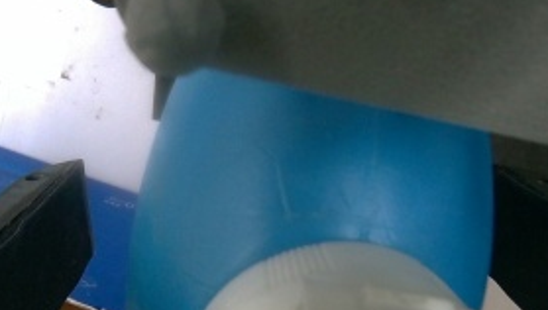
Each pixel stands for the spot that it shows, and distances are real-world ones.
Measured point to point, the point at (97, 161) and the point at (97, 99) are 5.5 cm apart.
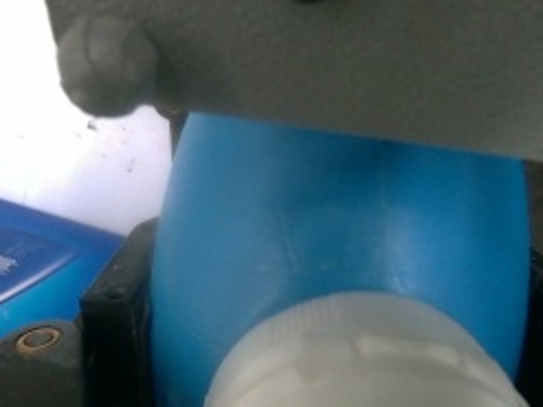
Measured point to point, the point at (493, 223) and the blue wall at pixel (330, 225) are 2.7 cm apart.
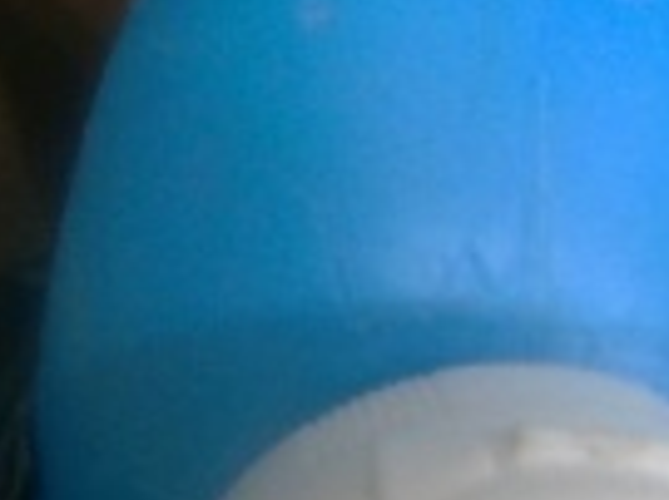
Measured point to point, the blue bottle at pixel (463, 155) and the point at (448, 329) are 1.1 cm apart.
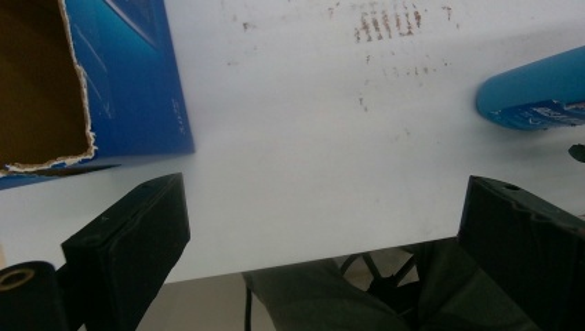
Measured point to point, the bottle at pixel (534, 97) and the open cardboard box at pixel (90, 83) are 31.6 cm apart.
